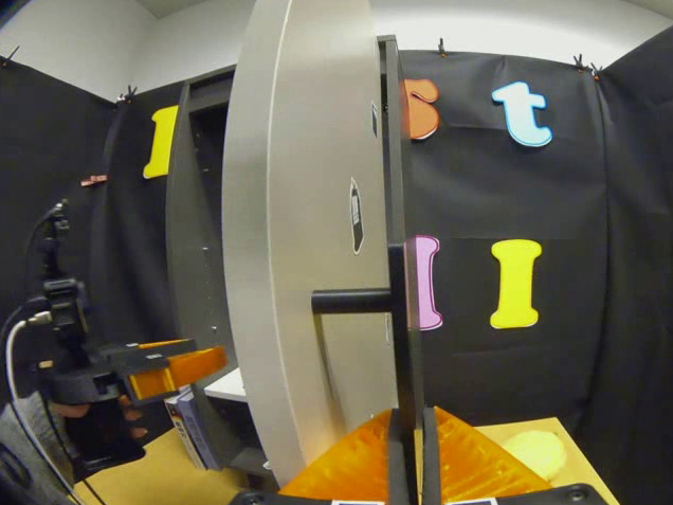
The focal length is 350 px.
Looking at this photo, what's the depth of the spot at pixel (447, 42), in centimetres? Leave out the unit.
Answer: 99.3
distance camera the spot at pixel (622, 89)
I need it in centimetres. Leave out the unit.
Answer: 67.8
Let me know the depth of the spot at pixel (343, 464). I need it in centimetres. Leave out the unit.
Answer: 8.6
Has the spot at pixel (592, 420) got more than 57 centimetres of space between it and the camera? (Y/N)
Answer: Y.
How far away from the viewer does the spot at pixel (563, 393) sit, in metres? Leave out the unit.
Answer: 0.852
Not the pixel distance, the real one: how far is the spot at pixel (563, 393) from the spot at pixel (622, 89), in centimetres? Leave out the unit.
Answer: 119.4
